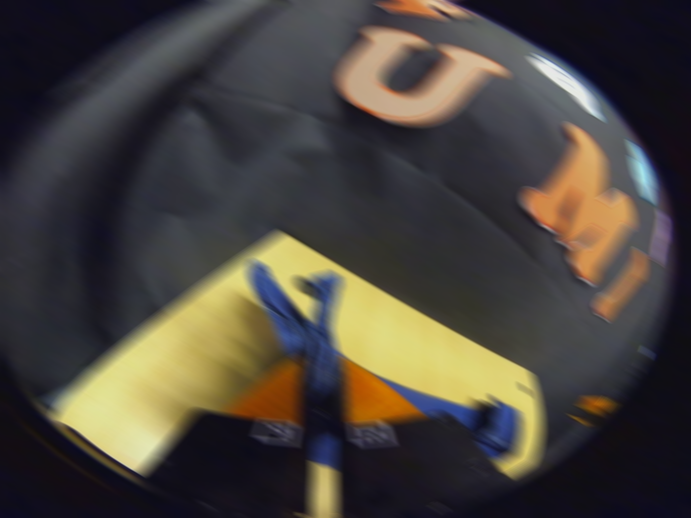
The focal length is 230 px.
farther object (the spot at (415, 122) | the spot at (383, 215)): The spot at (383, 215)
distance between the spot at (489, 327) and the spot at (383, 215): 32.0 cm
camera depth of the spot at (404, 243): 36.2 cm
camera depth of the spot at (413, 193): 31.0 cm
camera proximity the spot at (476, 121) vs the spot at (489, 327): The spot at (476, 121)
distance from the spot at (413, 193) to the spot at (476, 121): 15.5 cm
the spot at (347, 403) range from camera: 7.9 cm
